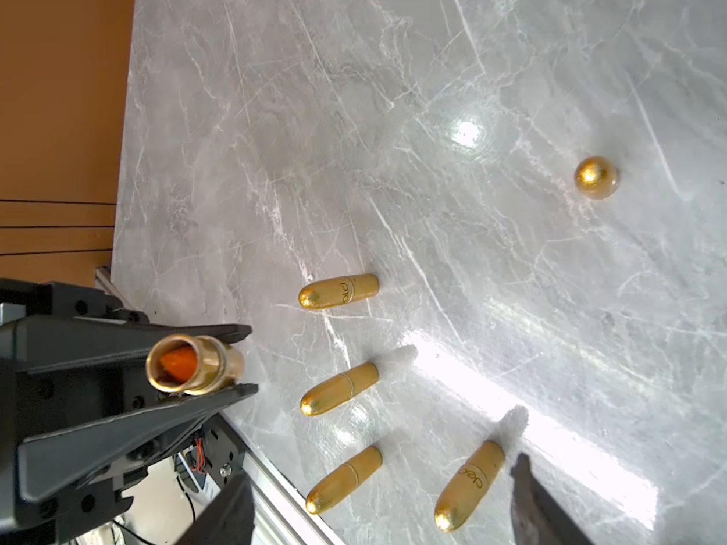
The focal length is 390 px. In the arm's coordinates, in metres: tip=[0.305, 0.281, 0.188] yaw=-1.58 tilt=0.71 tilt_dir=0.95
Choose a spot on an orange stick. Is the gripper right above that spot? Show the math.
Orange stick: pixel (180, 365)
Going straight down, the gripper lands at: (552, 342)
Error right in the picture ≈ -0.071 m
Error up in the picture ≈ 0.019 m (measured parallel to the ground, though from here the point appears below the landing spot)
Picture right, in the arm's axes = (cos(yaw), sin(yaw)) = (cos(-1.58), sin(-1.58)) = (-0.009, -1.000)
Picture up, in the arm's axes = (-sin(yaw), cos(yaw)) = (1.000, -0.009)
Move = error right × picture right + error up × picture up = -0.071 × (-0.009, -1.000) + 0.019 × (1.000, -0.009) = (0.020, 0.071) m
Target = tip + move = (0.305, 0.281) + (0.020, 0.071) = (0.325, 0.352) m
Length of the move = √(0.020² + 0.071²) = 0.074 m
Lined up (within 0.02 m)? 0.074 ≥ 0.02, so no
